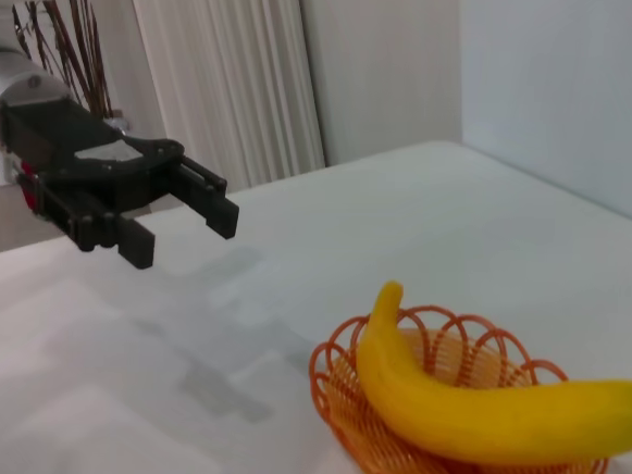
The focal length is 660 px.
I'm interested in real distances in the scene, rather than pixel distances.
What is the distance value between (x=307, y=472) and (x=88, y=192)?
188 millimetres

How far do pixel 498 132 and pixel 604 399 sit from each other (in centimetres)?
51.8

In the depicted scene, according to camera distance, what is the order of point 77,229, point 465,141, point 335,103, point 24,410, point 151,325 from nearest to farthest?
point 77,229
point 24,410
point 151,325
point 465,141
point 335,103

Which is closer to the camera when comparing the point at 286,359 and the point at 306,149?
the point at 286,359

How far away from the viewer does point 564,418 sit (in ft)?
0.908

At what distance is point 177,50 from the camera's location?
1.795 metres

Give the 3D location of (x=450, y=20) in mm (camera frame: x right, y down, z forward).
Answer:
(225, -362, 1107)

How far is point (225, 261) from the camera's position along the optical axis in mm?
621

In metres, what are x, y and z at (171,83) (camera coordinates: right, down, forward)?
(-0.394, -0.420, 1.824)

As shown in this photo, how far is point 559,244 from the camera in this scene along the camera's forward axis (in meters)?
0.551

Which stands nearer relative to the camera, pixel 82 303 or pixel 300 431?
pixel 300 431

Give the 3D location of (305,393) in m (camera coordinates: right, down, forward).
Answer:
(-0.007, 0.101, 0.424)

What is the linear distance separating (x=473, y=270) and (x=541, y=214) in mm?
118

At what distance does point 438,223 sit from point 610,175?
157 millimetres

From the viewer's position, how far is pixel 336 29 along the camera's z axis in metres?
1.656

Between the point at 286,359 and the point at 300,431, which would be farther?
the point at 286,359

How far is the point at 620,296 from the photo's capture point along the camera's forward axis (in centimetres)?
46.9

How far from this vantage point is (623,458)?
0.337 metres

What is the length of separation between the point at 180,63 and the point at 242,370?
1.498 meters

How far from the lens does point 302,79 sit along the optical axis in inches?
76.34

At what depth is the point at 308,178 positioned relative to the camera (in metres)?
0.795

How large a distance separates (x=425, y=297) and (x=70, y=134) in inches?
11.04

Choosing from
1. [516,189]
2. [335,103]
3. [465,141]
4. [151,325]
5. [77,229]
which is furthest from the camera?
[335,103]
